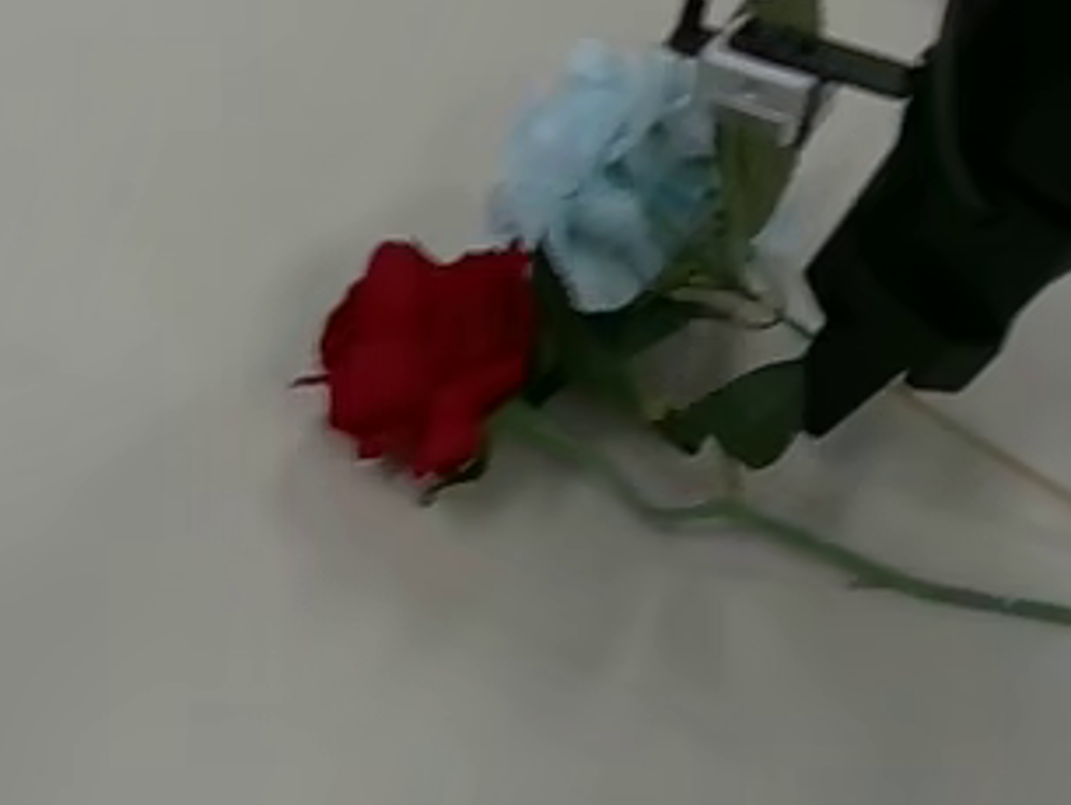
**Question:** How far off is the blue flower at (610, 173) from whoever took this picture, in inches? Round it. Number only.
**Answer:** 18

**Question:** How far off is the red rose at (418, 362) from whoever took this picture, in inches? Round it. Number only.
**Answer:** 17

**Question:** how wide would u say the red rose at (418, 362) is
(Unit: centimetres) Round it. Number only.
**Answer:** 7

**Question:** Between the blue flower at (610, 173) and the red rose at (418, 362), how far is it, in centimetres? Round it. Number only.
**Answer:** 9

